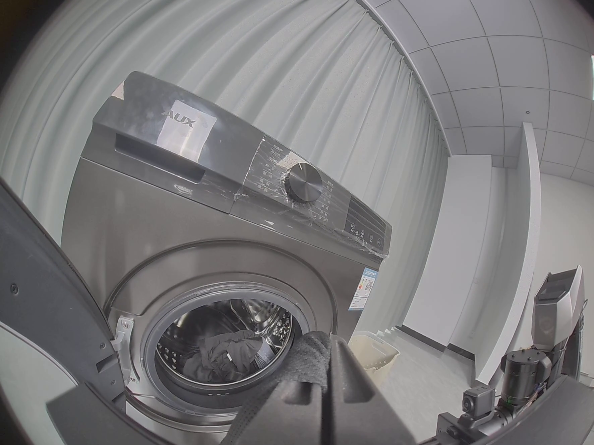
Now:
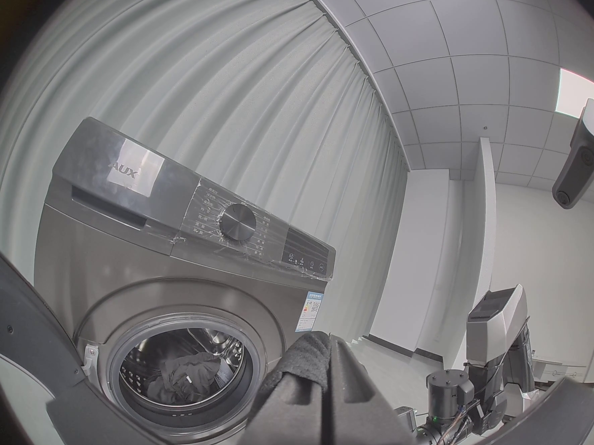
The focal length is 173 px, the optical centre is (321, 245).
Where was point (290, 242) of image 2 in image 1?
[352, 212]
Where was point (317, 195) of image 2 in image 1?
[360, 176]
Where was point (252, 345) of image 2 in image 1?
[305, 320]
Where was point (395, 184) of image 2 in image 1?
[436, 169]
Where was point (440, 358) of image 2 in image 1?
[472, 356]
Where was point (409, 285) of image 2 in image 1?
[447, 277]
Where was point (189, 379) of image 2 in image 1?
[229, 357]
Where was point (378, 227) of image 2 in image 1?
[419, 213]
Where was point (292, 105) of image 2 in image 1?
[332, 85]
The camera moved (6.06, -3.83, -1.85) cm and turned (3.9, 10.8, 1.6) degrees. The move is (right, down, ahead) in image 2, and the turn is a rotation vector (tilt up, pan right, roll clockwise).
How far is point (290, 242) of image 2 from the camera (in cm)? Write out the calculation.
In image 1: (352, 212)
Lens distortion: small
With the camera's turn undone = (352, 212) rotated by (-3.9, -10.8, -1.6) degrees = (318, 224)
Disparity in x = 318 - 290 = 28 px
Pixels from centre = 318 - 321 = -3 px
Depth = (focal length * move right - pixels from centre * move ahead) / disparity = (173 * 6.06 - (-3) * (-1.85)) / 28 = (1048.38 - 5.55) / 28 = 1042.83 / 28 = 37.2 cm
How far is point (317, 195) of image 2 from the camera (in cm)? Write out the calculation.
In image 1: (360, 176)
Lens distortion: small
With the camera's turn undone = (360, 176) rotated by (-3.9, -10.8, -1.6) degrees = (325, 190)
Disparity in x = 325 - 317 = 8 px, too small to triangulate
Estimated depth ~ 117.9 cm
